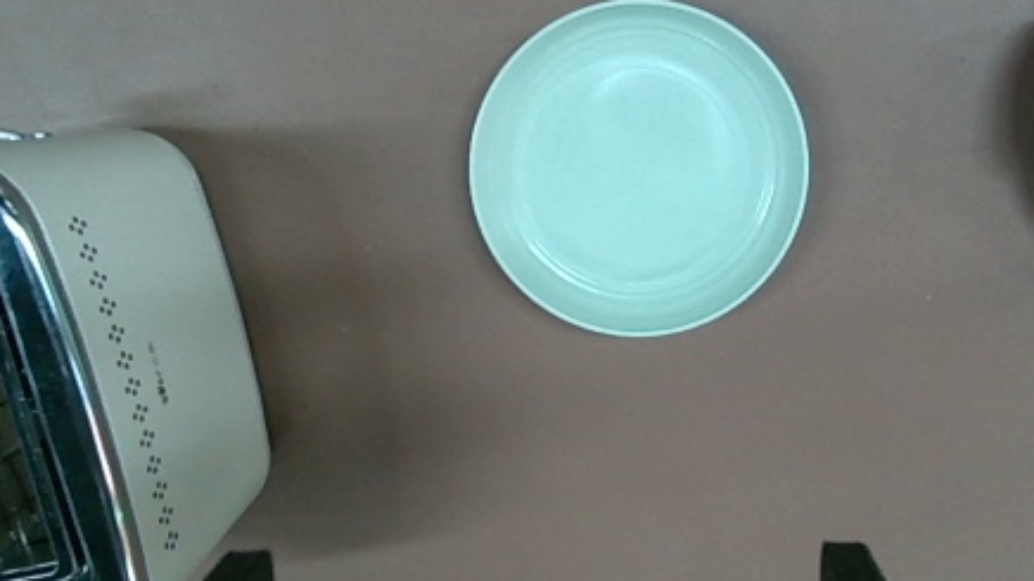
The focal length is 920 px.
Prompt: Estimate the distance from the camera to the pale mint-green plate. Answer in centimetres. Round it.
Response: 56

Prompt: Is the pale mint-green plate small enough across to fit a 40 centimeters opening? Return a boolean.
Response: true

